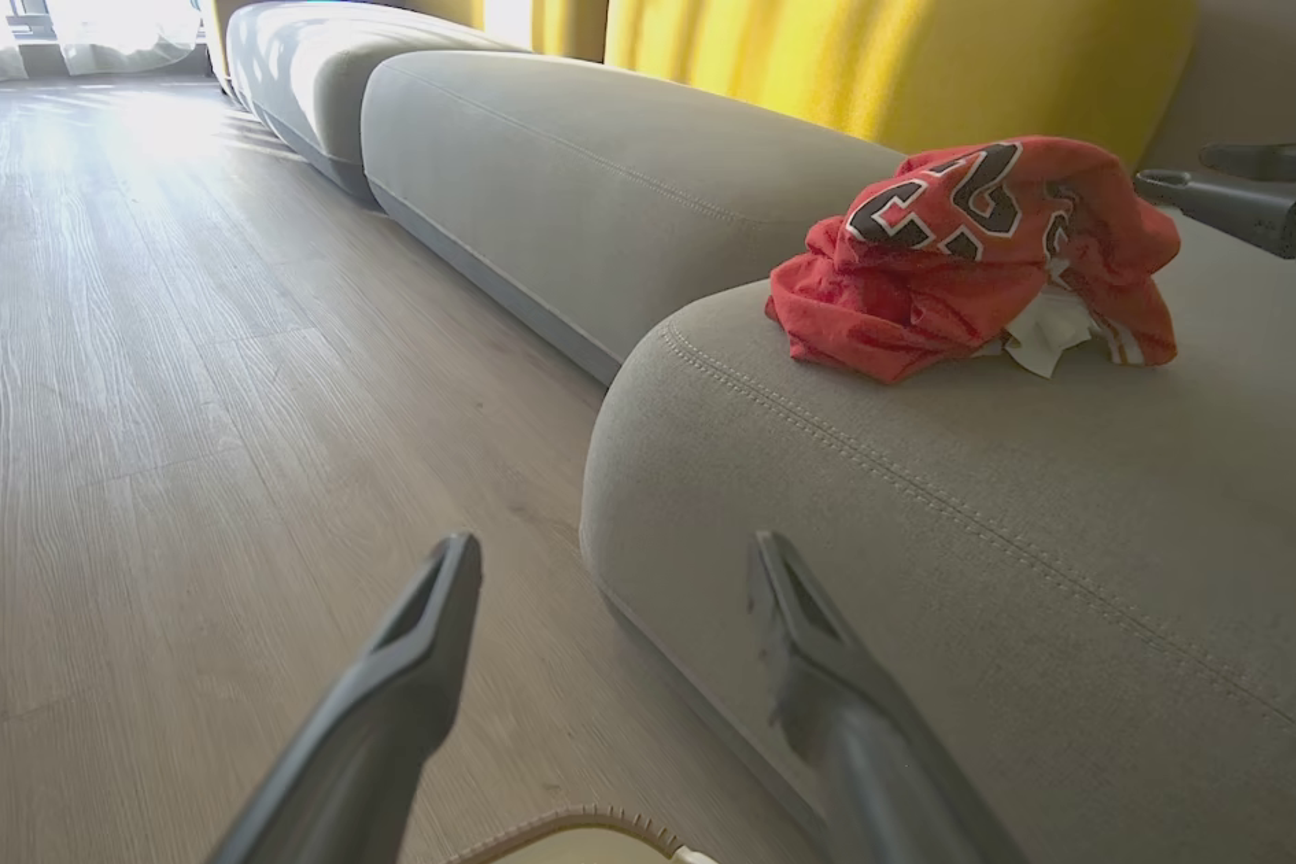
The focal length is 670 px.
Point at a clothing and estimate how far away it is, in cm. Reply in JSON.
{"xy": [1011, 217], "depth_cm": 35.0}
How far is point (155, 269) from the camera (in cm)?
124.4
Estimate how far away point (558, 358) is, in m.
1.120
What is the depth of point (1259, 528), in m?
0.319
